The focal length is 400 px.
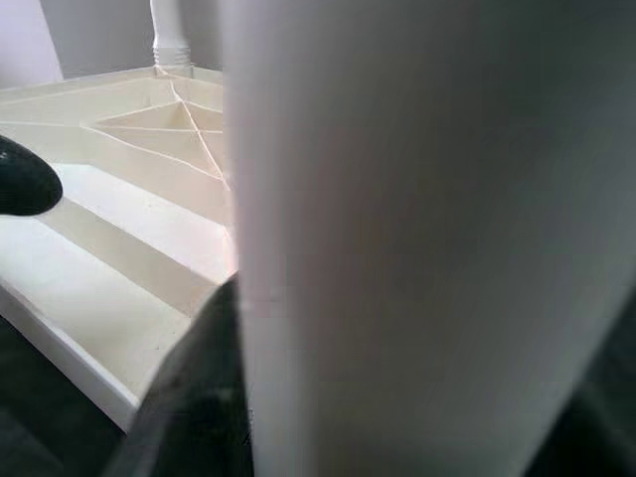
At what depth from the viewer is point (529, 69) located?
42 millimetres

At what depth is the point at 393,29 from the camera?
42mm

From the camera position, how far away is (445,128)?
0.044 m

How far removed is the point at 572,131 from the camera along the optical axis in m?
0.045

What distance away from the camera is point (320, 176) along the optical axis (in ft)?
0.157

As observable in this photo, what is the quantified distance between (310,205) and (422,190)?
14 millimetres

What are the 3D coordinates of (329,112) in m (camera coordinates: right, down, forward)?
(0.001, -0.013, 0.045)

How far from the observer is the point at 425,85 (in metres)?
0.042

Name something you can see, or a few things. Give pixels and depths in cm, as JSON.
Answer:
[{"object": "leg", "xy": [397, 239], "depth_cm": 4.8}]

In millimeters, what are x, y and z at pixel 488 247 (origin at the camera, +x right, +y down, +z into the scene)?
(21, 2, 49)

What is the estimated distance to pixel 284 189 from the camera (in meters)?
0.052

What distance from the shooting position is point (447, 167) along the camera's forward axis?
4.5cm
